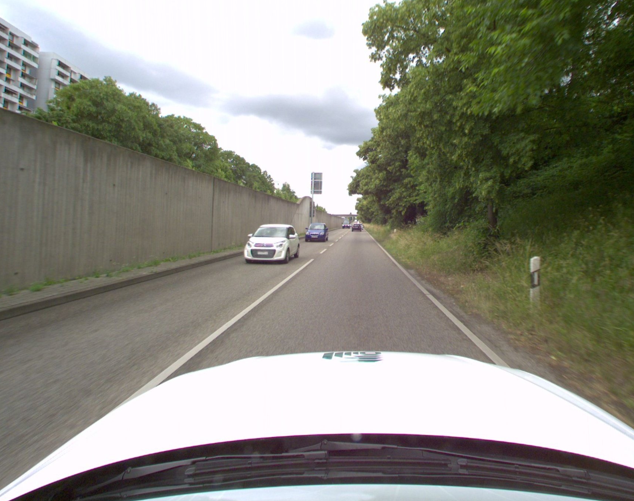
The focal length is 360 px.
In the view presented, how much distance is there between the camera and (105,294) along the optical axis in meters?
7.71

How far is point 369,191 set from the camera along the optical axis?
93.2ft

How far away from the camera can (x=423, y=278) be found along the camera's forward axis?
32.0 ft

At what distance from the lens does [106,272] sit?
30.3 feet

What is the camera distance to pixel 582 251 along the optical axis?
6761mm

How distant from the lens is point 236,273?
1110 centimetres

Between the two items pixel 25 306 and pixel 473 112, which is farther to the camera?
pixel 25 306

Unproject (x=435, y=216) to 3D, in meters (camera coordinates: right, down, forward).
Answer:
(5.83, -1.63, 16.90)

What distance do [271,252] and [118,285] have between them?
6090mm

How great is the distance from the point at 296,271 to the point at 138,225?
4.78 m

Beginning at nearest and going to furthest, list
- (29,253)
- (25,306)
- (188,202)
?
(25,306), (29,253), (188,202)

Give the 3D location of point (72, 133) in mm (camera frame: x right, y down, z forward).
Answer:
(-5387, -2609, 8260)

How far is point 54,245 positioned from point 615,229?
1187cm

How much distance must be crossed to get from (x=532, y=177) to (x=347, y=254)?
31.8ft

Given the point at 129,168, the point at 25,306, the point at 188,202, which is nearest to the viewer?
the point at 25,306

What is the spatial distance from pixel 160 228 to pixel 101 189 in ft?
9.57

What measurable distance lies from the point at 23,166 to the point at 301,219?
33019 millimetres

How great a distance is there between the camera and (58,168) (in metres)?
8.00

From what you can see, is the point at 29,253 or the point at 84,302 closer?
the point at 84,302

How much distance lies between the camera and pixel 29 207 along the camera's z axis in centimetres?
744

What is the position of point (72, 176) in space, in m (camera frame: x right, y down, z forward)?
(-5.40, -1.67, 8.39)

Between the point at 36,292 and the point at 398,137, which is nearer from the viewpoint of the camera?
the point at 36,292

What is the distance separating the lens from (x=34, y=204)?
754cm
